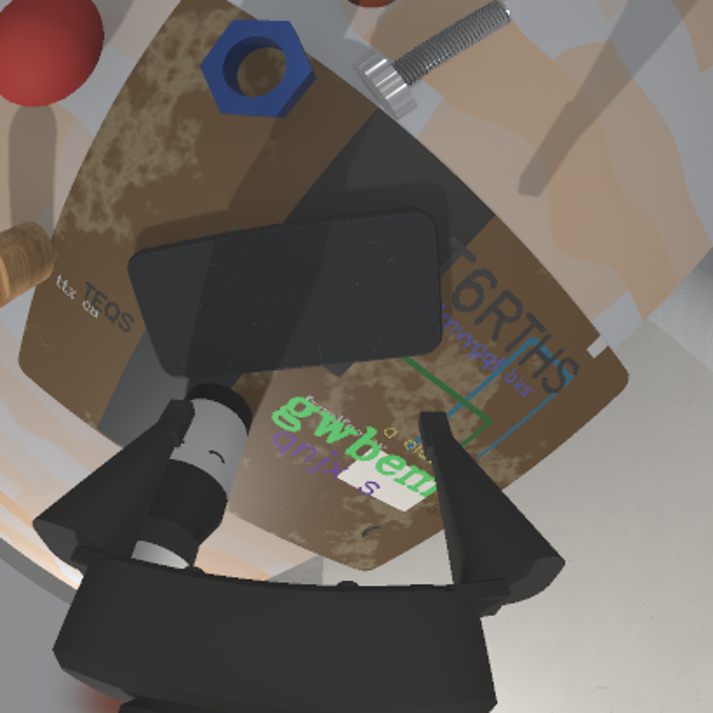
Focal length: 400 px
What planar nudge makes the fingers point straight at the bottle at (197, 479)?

Jog 47 millimetres to the left and 29 millimetres down.

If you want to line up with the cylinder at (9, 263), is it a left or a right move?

Easy: left.

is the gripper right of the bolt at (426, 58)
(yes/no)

No.

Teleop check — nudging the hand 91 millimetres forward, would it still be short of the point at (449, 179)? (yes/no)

No.

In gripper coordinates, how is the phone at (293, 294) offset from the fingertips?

It needs 8 millimetres to the left, 32 millimetres up and 45 millimetres forward.

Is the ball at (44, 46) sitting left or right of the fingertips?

Easy: left.

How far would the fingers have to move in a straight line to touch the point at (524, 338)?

122 millimetres from the fingertips.

